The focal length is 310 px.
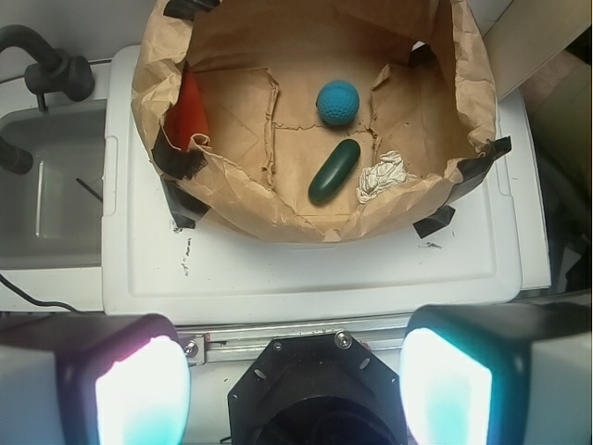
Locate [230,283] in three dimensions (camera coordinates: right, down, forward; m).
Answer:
(-0.051, 0.055, 0.301)

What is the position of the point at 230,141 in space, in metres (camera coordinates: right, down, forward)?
(-0.053, -0.089, 0.315)

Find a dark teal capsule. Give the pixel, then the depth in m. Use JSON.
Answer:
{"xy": [334, 171], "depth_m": 0.292}

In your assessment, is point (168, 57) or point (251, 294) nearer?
point (168, 57)

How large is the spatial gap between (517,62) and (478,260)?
191mm

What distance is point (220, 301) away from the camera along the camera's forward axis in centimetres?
29.8

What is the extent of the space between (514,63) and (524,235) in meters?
0.171

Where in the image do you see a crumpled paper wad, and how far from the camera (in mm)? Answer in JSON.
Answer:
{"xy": [382, 175], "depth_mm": 264}

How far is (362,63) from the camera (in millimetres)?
314

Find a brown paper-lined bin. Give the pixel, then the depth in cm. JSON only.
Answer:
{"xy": [242, 213], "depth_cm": 18.5}

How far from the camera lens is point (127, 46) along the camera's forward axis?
33.8 cm

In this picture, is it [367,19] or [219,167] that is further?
[367,19]

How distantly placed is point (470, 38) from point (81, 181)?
0.397 metres

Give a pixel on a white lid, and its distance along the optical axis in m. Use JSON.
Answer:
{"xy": [306, 269], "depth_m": 0.300}

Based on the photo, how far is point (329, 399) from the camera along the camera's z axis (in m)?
0.202

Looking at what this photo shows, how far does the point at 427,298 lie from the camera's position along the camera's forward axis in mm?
294

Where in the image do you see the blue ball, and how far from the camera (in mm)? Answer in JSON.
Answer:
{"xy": [338, 101], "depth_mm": 280}

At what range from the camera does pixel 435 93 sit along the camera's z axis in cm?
29.0

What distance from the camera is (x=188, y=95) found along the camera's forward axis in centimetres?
30.0

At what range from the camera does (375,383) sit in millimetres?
264

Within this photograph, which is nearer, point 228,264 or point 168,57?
point 168,57

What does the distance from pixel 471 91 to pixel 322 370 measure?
238 mm
